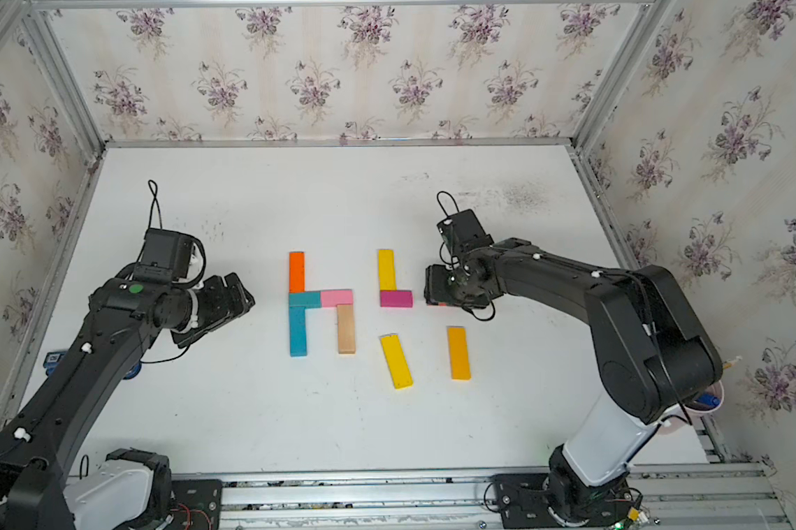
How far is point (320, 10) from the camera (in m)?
1.023
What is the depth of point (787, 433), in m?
0.752
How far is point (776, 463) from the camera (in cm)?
77.0
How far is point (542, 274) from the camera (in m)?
0.610
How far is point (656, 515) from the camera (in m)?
0.742
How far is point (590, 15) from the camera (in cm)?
102.9
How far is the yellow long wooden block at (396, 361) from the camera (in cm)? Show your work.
True span: about 9.6 cm
Opposite edges: (387, 333), (404, 389)
Apparent span = sqrt((404 - 387)^2 + (389 - 333)^2) = 59 px
Focal length: about 510 px
Depth = focal length * true span / apparent span = 510 * 9.6 / 59 = 83.0 cm
